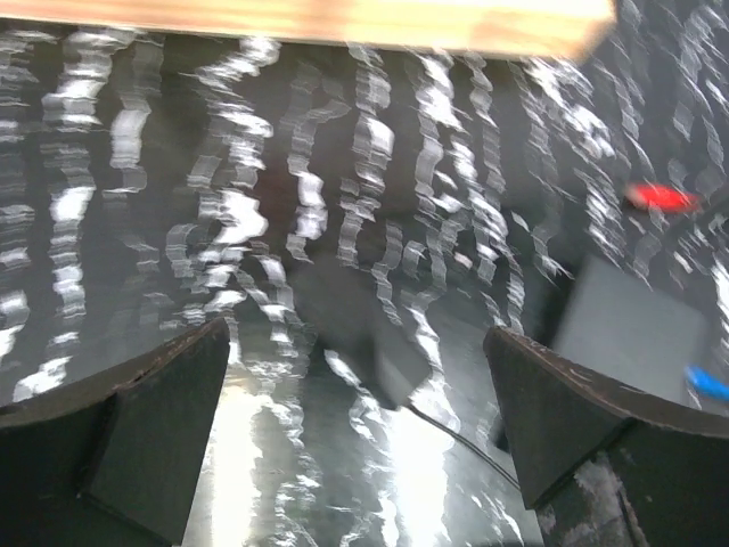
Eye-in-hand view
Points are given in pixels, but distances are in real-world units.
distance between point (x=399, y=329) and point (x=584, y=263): 0.161 m.
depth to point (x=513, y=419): 0.127 m.
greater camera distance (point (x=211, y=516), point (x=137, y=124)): Point (x=137, y=124).
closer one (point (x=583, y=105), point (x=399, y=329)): Point (x=399, y=329).
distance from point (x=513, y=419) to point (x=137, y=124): 0.347 m.
